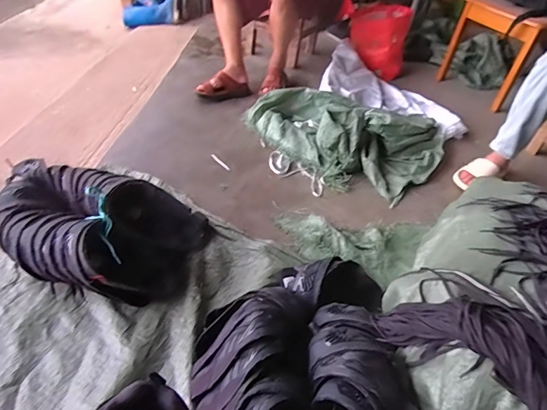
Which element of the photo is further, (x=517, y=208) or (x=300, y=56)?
(x=300, y=56)

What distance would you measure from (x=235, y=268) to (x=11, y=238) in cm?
53.5

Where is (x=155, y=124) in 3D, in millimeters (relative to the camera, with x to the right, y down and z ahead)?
(-469, -317, 1590)

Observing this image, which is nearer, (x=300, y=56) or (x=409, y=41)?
(x=300, y=56)

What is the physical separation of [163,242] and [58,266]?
25.0 centimetres

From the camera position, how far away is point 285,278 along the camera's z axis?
3.488 feet

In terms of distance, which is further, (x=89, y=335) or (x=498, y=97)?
(x=498, y=97)

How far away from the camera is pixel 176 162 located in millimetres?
1447

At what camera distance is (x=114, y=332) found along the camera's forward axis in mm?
909

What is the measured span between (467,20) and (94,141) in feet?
6.44

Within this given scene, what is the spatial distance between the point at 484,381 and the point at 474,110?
1.77 m

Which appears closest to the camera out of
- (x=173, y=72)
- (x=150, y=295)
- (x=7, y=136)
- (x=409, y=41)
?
(x=150, y=295)

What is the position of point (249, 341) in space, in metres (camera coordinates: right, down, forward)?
(-0.047, 0.263, 0.783)

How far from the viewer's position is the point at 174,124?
1.61 meters

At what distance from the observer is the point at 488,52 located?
2.37 meters

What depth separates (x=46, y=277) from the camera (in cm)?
91.7

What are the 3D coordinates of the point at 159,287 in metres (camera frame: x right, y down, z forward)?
(-0.261, 0.189, 0.929)

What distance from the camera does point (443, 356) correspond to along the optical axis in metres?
0.73

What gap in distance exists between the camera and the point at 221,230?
47.36 inches

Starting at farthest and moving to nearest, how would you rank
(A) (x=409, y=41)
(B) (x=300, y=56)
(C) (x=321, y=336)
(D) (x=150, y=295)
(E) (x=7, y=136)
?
(A) (x=409, y=41) → (B) (x=300, y=56) → (E) (x=7, y=136) → (D) (x=150, y=295) → (C) (x=321, y=336)

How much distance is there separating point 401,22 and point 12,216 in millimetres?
1993

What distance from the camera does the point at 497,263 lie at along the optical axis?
0.82 metres

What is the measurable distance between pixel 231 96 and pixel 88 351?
1252 millimetres
